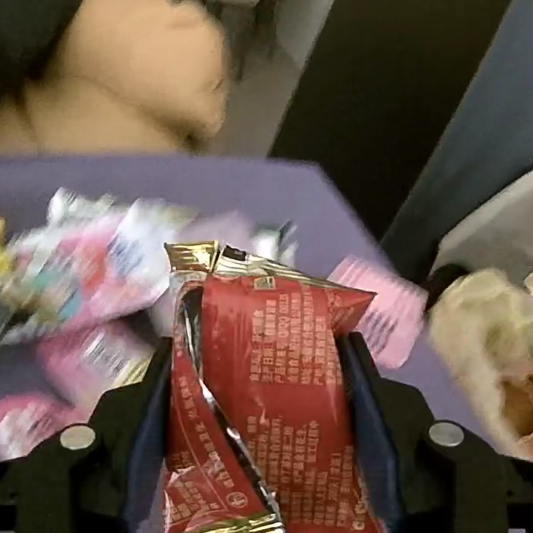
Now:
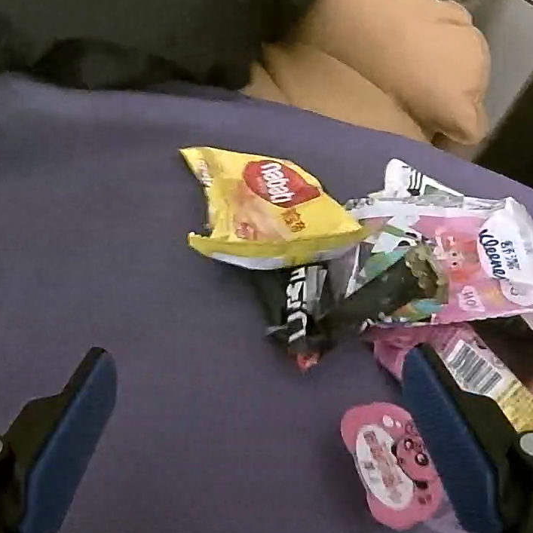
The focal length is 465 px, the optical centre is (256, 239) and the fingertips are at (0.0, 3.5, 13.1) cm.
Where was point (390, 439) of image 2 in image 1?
[29, 422]
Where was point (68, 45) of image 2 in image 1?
out of view
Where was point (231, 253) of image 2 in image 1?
out of view
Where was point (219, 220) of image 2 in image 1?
out of view
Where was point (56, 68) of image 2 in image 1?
out of view
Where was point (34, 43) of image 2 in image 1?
out of view
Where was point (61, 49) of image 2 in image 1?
out of view
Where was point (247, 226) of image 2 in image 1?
out of view
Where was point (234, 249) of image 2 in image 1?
out of view
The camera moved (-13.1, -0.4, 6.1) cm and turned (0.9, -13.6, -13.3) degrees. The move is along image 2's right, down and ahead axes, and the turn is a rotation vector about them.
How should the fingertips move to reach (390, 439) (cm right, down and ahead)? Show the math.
Match in image 1: (29, 422)
Lens distortion: too large to triangulate
Depth by eye ≈ 15.7 cm
Right of the camera ≈ 5.0 cm
Down from the camera ≈ 7.5 cm
From the fingertips = (right, down, depth) − fingertips = (5.0, 7.5, 15.7) − (0.0, 3.5, 13.1) = (5.0, 4.0, 2.6) cm
Is that point where the fingertips would close? no
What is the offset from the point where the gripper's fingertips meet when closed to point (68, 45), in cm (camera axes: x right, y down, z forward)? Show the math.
Match in image 1: out of view, so can't triangulate
Depth by eye ≈ 25.9 cm
Right of the camera ≈ -12.0 cm
Down from the camera ≈ -12.3 cm
From the fingertips = (right, down, depth) − fingertips = (-12.0, -12.3, 25.9) − (0.0, 3.5, 13.1) = (-12.0, -15.8, 12.8) cm
Is that point where the fingertips would close? no
